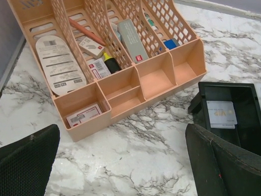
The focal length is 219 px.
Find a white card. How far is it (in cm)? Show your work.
Location: (221, 114)
Endpoints: (221, 101), (221, 128)
Size in the image = 128 − 101 = 27 px
Actual size ≈ 6.3 cm
Depth = focal length × actual size ÷ size in the image = 219 × 6.3 ÷ 27 = 51.1 cm
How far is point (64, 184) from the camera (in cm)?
40.4
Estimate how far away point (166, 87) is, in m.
0.48
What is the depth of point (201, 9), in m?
0.63
